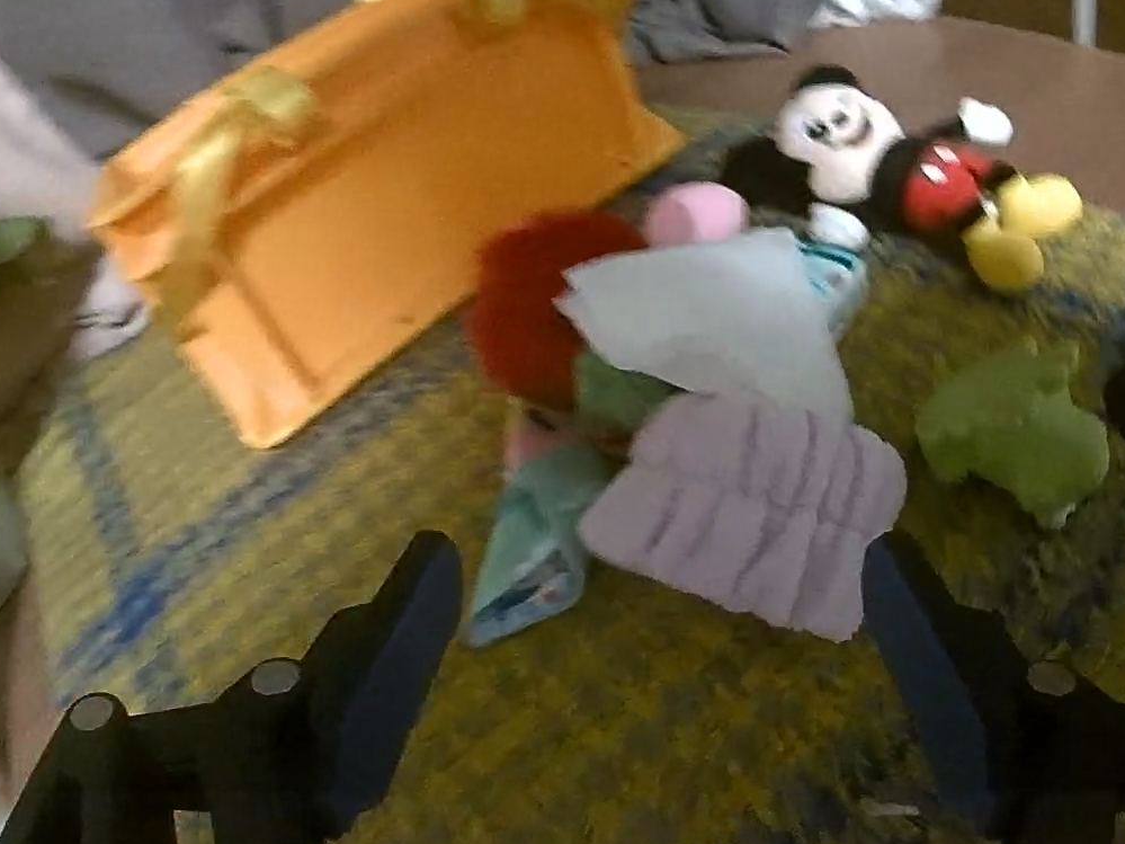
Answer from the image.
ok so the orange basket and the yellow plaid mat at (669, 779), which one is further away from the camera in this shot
orange basket
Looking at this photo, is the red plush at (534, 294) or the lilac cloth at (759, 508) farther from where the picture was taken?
red plush
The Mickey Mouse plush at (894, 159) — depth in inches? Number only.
11.0
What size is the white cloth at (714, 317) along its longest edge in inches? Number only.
3.5
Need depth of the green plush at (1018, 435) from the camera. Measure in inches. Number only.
6.9
